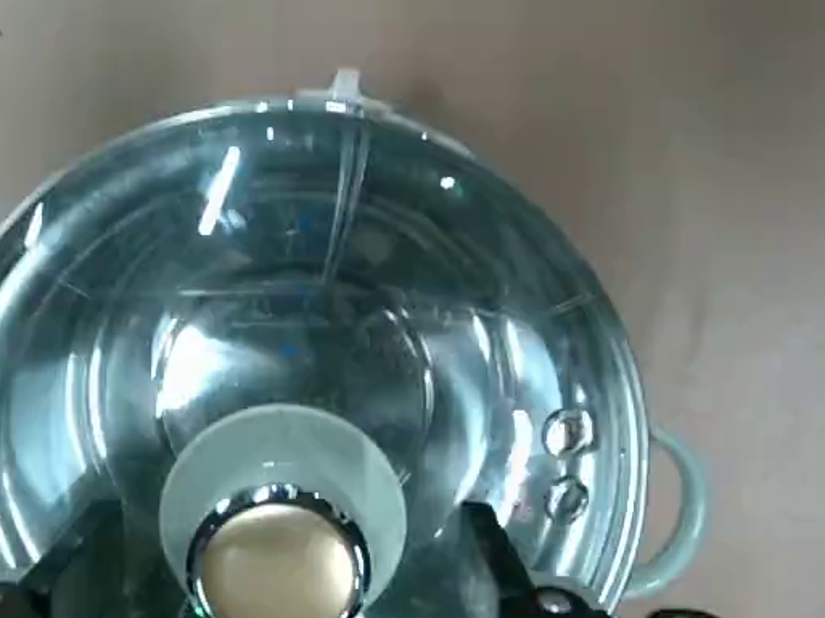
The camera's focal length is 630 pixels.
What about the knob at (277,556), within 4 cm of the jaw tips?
yes
